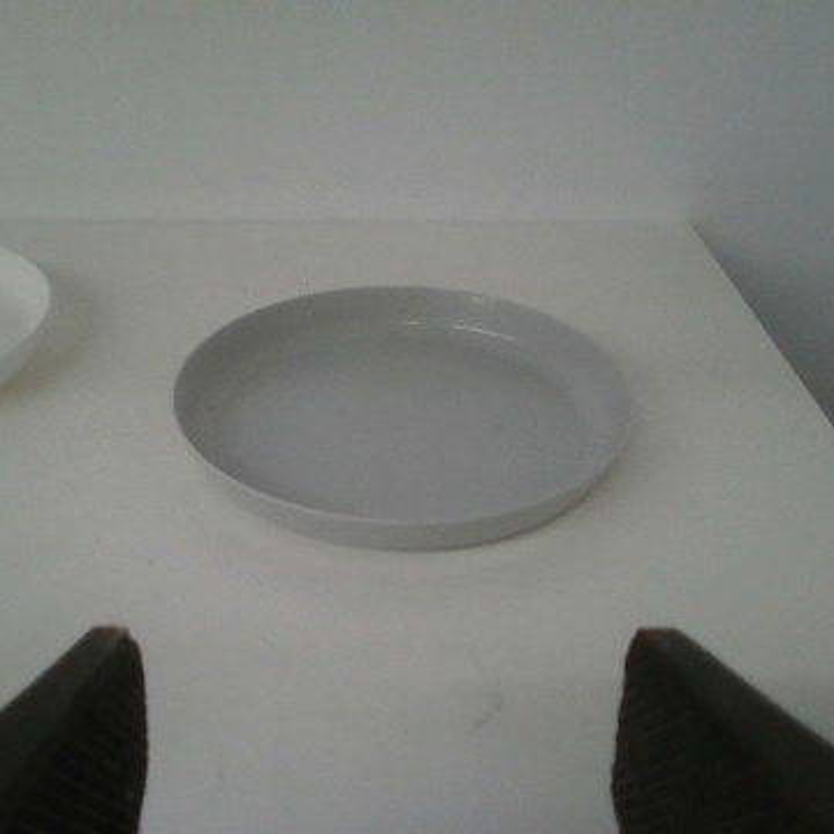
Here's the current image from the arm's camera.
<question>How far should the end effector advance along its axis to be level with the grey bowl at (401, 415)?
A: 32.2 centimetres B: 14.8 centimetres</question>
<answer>A</answer>
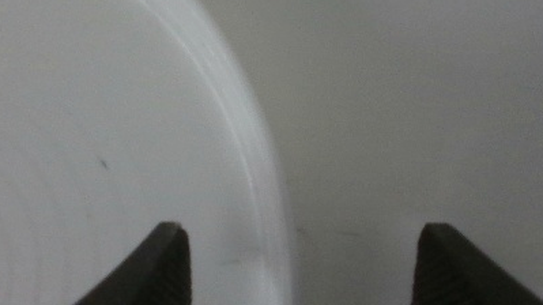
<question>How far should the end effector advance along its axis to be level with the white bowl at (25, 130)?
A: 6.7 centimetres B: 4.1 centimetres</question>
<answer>B</answer>
